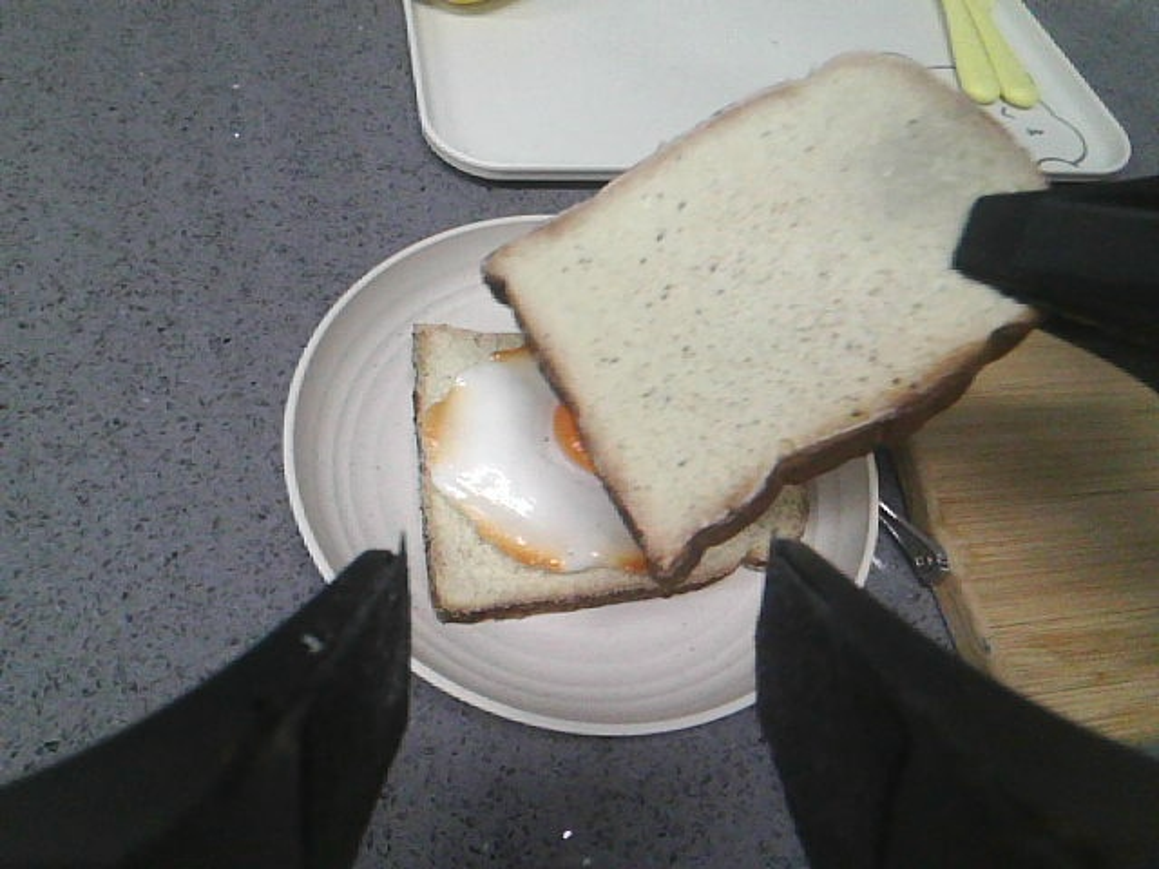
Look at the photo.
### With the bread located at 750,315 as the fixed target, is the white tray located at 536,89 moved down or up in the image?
Down.

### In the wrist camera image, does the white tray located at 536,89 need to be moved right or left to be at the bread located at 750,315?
Right.

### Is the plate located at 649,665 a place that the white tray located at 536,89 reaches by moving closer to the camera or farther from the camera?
Closer.

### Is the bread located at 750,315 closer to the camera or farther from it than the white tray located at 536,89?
Closer.

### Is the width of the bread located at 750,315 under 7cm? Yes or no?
No.

